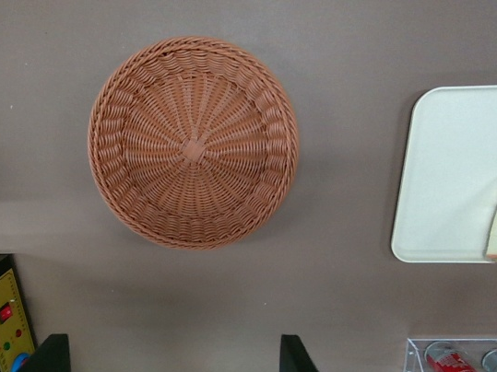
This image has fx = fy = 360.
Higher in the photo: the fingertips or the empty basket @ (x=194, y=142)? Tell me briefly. The empty basket @ (x=194, y=142) is higher in the photo.
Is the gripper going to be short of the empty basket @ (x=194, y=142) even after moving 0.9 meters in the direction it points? no
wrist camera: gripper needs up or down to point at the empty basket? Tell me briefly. Up, in the camera frame.
